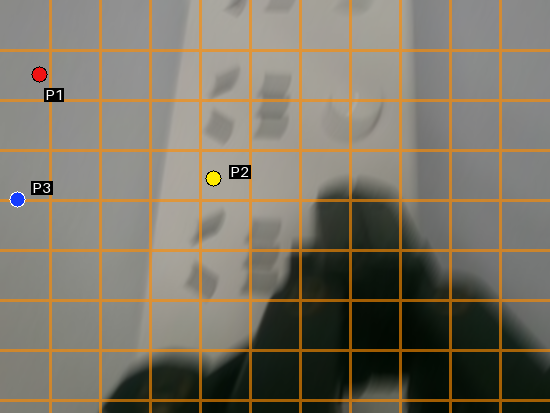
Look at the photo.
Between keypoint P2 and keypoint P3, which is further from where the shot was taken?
keypoint P3
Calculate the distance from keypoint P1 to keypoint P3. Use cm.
4.7
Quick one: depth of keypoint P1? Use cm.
16.3
